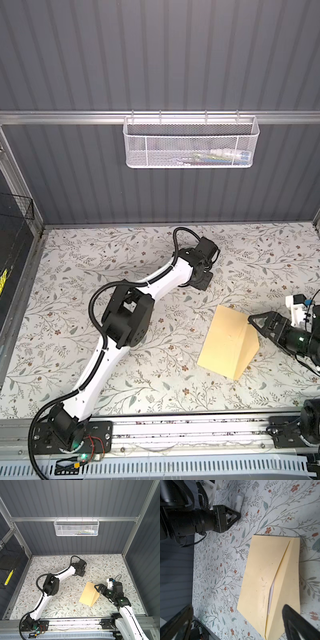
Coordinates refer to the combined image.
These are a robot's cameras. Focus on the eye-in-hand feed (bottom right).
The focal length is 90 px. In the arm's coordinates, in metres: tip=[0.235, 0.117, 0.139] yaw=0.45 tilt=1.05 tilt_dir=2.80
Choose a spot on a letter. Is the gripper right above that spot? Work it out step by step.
Letter: pixel (271, 590)
Spot straight below the gripper: (288, 594)
Gap right in the image ≈ -0.036 m
Gap up in the image ≈ 0.002 m
Image right, in the arm's axes = (cos(yaw), sin(yaw)) = (cos(0.45), sin(0.45)) = (0.900, 0.435)
Image up, in the arm's axes = (-sin(yaw), cos(yaw)) = (-0.435, 0.900)
Move = gap right · image right + gap up · image up = -0.036 · (0.900, 0.435) + 0.002 · (-0.435, 0.900) = (-0.033, -0.014) m
Goal = tip + move = (0.235, 0.117) + (-0.033, -0.014) = (0.202, 0.103) m
Distance to move = √((-0.033)² + (-0.014)²) = 0.036 m
Lined up (within 0.02 m)? 0.036 ≥ 0.02, so no
